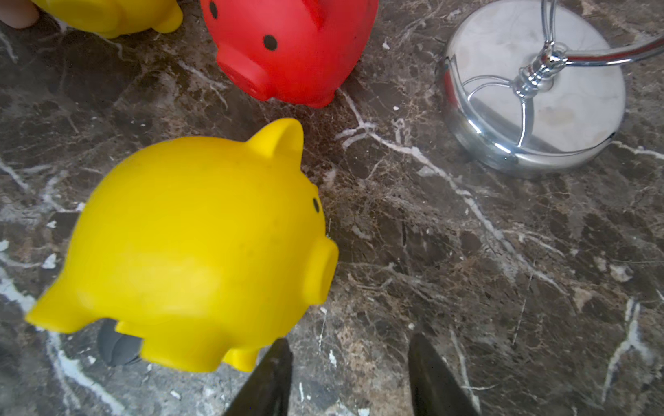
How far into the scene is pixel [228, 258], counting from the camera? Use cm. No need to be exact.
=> 10 cm or so.
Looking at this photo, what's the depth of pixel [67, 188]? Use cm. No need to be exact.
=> About 22 cm.
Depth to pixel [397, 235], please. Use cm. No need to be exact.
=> Roughly 20 cm from the viewpoint.
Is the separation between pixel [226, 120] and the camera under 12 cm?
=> nope
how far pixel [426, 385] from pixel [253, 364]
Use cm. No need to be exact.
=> About 9 cm.
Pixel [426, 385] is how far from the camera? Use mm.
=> Approximately 75 mm.
